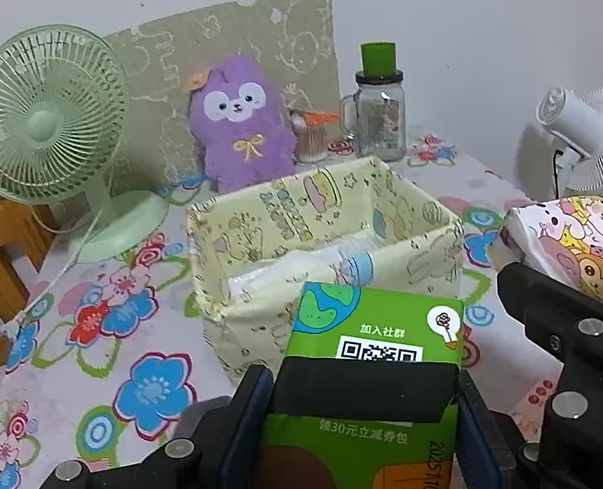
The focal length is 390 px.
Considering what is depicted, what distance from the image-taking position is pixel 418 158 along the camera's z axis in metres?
0.604

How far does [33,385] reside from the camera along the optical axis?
0.331 m

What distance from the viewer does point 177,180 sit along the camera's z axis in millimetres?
670

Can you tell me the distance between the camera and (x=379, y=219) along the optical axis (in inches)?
15.62

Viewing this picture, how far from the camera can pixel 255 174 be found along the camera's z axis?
21.81 inches

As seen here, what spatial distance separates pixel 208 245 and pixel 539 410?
0.312 m

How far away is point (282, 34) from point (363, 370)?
2.038ft

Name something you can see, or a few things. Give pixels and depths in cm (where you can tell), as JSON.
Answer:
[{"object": "green tissue pack", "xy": [370, 402], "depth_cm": 9.4}, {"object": "cartoon pack", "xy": [593, 249], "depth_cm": 10.6}, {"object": "yellow fabric box", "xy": [288, 319]}, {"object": "green fan", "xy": [52, 116], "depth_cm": 35.1}, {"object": "flowered tablecloth", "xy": [97, 338], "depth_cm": 37.7}]

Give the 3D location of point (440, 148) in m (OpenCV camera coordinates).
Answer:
(0.234, -0.168, 0.626)

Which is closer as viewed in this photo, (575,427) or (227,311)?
(575,427)

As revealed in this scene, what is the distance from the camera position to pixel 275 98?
0.571 metres

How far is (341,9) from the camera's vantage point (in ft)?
1.910

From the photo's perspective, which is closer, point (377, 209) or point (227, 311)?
point (227, 311)

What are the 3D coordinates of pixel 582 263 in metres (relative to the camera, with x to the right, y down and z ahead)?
(0.090, 0.005, 0.102)

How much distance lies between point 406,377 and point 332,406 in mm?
21

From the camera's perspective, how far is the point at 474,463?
73mm

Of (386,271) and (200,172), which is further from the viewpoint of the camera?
(200,172)

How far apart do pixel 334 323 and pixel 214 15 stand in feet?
1.970
